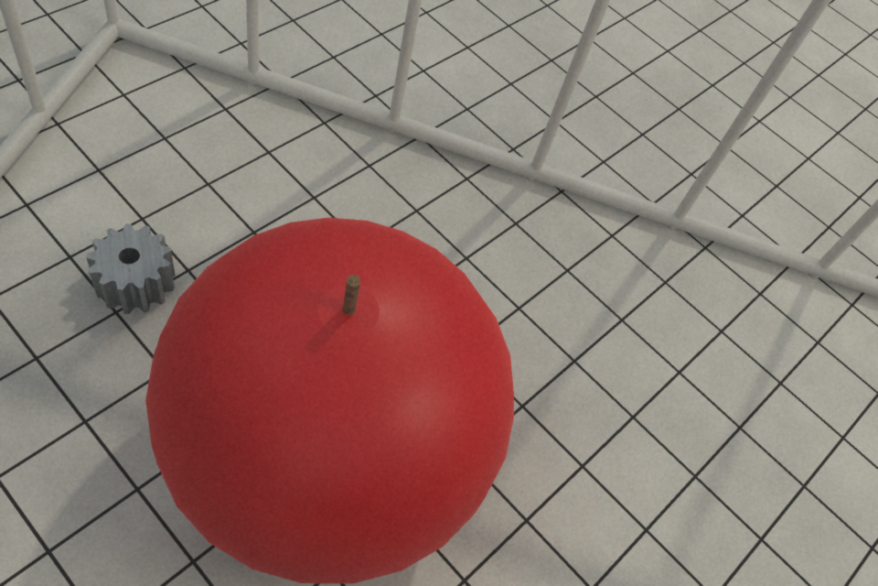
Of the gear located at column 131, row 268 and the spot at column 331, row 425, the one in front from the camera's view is the spot at column 331, row 425.
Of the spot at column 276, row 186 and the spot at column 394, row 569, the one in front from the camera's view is the spot at column 394, row 569.
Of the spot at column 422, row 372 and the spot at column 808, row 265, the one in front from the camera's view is the spot at column 422, row 372.
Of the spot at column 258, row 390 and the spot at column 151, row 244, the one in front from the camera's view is the spot at column 258, row 390.
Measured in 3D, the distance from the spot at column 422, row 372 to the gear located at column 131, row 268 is 109 millimeters.
